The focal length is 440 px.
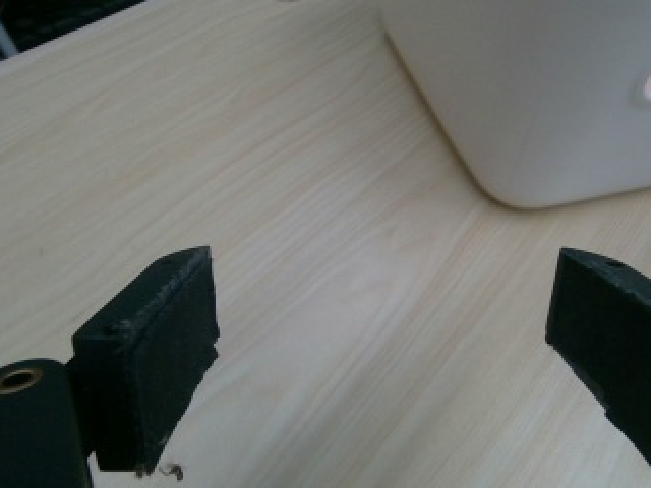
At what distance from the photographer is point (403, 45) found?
33.1cm

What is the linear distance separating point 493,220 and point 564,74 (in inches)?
3.88

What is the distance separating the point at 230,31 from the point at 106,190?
0.632 feet

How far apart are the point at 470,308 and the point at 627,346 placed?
0.528 feet

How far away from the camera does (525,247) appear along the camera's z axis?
253 millimetres

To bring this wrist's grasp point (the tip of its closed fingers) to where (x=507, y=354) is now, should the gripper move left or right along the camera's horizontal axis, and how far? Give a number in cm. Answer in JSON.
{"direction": "right", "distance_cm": 7.7}

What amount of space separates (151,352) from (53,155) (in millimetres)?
291

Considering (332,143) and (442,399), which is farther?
(332,143)

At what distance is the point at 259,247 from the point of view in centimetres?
25.7

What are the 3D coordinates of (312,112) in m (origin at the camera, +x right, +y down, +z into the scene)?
(-0.009, -0.096, 0.324)

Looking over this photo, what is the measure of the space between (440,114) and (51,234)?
0.837 ft

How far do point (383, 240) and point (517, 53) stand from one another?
0.12 metres

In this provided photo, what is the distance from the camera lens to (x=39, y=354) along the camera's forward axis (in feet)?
0.73

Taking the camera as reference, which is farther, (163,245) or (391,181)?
(391,181)

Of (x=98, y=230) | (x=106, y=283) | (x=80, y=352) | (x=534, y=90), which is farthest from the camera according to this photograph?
(x=98, y=230)

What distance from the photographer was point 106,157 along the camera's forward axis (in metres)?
0.30

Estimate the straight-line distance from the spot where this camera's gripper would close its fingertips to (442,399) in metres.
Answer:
0.12

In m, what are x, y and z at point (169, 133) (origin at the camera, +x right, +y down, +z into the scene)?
(-0.109, -0.078, 0.315)

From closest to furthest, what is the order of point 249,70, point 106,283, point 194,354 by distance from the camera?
point 194,354, point 106,283, point 249,70

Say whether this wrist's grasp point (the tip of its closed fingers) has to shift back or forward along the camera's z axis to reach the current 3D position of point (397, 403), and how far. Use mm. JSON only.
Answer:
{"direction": "forward", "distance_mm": 92}

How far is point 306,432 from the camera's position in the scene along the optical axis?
19.9 centimetres

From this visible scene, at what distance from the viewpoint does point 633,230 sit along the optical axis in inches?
10.12

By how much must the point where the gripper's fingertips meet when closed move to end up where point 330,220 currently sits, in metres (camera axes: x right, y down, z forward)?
(-0.011, -0.022, 0.154)

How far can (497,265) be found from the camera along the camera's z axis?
0.808ft

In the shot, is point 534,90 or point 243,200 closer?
point 534,90

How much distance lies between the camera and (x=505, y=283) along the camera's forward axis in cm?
23.9

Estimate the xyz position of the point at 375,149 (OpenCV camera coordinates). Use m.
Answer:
(0.034, -0.065, 0.301)
